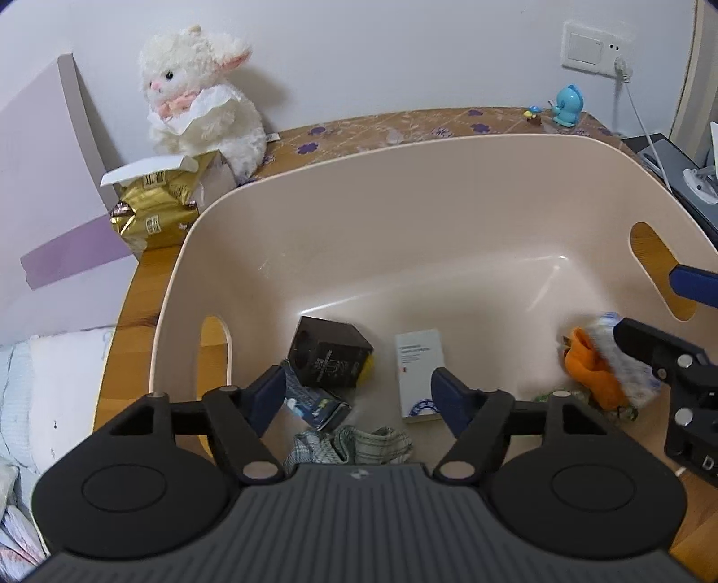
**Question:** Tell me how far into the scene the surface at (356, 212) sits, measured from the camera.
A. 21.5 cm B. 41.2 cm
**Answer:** A. 21.5 cm

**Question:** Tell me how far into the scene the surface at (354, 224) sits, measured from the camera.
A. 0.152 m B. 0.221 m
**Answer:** B. 0.221 m

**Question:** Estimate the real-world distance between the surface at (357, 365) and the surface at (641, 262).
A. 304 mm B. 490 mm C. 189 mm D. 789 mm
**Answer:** A. 304 mm

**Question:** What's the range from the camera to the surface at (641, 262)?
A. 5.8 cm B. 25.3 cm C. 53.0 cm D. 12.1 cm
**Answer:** B. 25.3 cm

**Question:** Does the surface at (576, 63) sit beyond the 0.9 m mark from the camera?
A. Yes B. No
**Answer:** B. No

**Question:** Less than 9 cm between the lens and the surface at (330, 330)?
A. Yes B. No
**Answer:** B. No

